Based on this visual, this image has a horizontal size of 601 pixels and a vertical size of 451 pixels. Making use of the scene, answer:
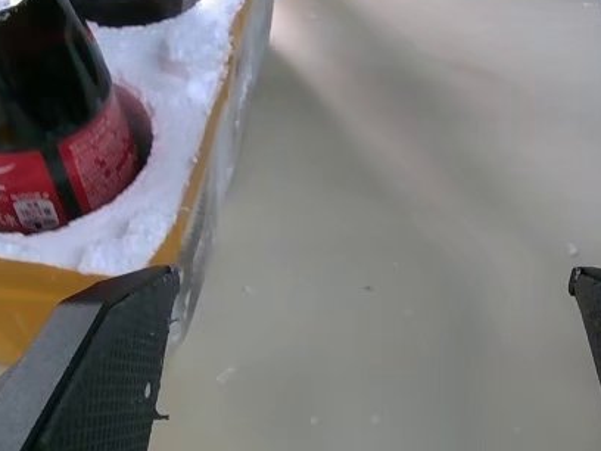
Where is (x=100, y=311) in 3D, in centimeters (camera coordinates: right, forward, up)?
(-2.5, 7.5, -1.1)

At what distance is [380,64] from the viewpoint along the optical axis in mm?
338

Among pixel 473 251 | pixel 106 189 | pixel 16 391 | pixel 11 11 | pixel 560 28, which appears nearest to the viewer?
pixel 16 391

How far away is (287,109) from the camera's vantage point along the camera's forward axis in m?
0.31

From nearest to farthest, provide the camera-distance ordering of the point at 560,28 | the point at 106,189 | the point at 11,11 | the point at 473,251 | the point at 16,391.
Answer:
the point at 16,391 < the point at 11,11 < the point at 106,189 < the point at 473,251 < the point at 560,28

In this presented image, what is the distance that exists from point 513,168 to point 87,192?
222 mm

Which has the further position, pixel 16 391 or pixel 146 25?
pixel 146 25

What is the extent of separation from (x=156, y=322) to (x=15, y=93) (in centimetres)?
7.4

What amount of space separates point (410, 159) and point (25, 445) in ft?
0.85

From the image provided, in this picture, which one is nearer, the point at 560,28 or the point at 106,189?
the point at 106,189

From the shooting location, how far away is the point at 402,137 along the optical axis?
1.002ft

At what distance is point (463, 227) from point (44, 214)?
0.615ft

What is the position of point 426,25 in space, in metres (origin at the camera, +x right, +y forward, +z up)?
(0.079, 0.366, 0.126)

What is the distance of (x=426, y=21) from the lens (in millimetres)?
368

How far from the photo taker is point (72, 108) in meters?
0.14

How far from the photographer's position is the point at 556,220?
0.932 feet

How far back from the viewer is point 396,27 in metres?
0.36

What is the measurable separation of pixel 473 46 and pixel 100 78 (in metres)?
0.27

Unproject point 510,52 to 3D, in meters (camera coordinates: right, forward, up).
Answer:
(0.131, 0.361, 0.108)

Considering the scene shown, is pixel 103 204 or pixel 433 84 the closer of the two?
pixel 103 204

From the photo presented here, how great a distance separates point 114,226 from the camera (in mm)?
153

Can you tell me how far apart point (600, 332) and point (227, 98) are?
0.14 metres

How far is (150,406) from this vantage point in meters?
0.09
